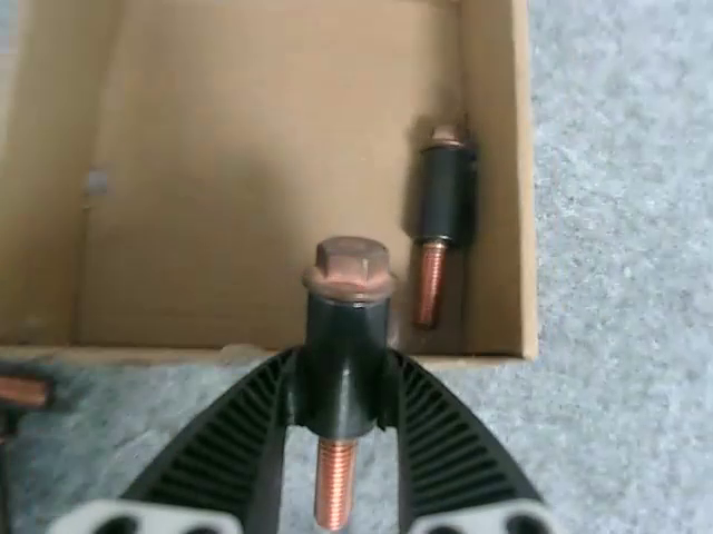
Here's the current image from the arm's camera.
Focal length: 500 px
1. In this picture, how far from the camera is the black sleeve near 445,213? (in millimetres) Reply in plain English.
191 millimetres.
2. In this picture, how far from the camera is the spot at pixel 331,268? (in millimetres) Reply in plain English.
107 millimetres.
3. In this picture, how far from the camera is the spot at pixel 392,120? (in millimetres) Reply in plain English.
214 millimetres.
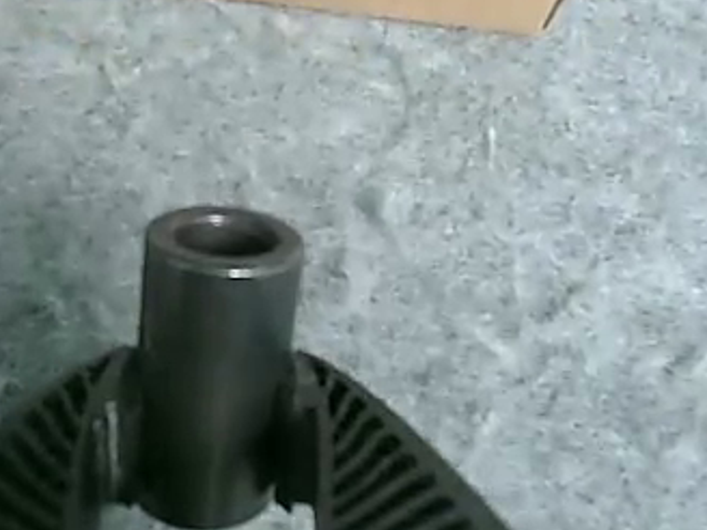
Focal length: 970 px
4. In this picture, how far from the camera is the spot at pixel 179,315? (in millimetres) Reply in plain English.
116 millimetres.
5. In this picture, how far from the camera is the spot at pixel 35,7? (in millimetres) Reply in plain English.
229 millimetres.
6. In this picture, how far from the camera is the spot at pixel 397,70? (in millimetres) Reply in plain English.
245 millimetres.
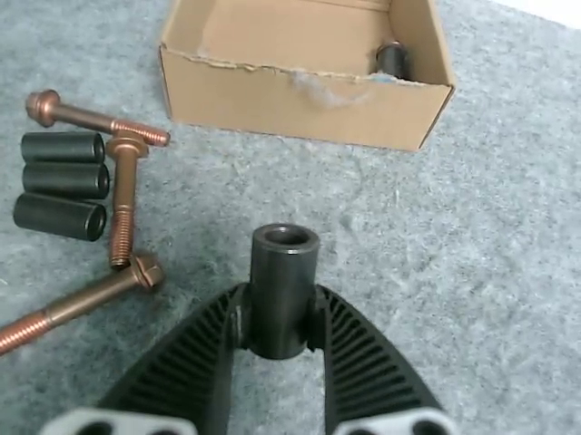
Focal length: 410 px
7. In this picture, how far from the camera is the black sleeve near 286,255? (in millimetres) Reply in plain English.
113 millimetres.
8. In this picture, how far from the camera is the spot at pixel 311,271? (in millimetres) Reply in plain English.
120 millimetres.
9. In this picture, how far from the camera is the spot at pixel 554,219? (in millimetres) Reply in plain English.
244 millimetres.
